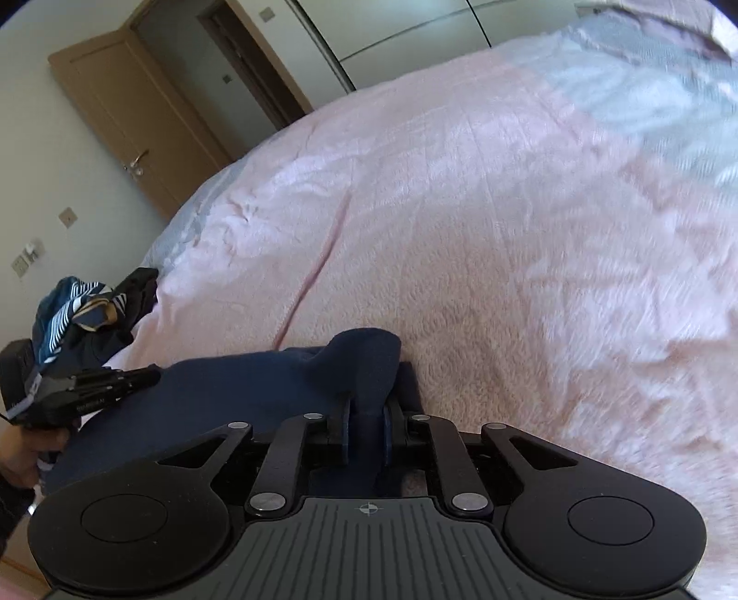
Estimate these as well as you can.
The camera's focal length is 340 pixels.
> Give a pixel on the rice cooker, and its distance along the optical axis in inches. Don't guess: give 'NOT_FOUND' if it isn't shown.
NOT_FOUND
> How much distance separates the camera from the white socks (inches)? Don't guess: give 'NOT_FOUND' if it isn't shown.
NOT_FOUND
